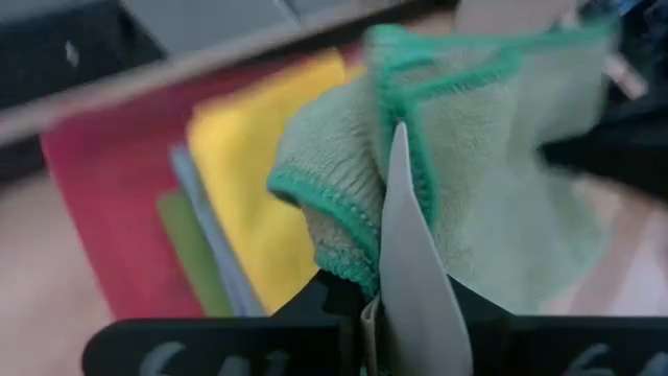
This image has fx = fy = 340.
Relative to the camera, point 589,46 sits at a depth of six inches.
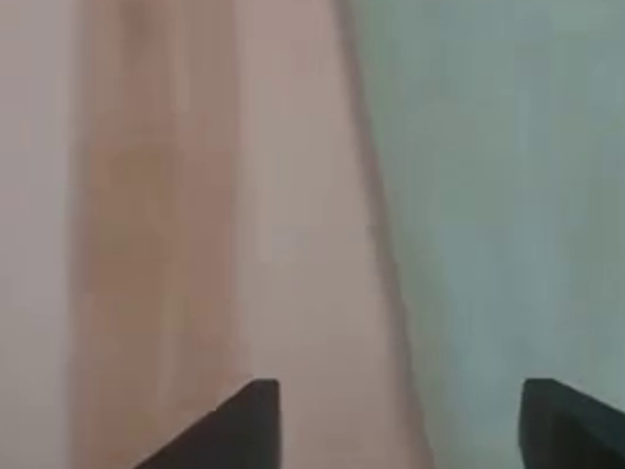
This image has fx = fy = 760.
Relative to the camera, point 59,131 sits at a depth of seven inches.
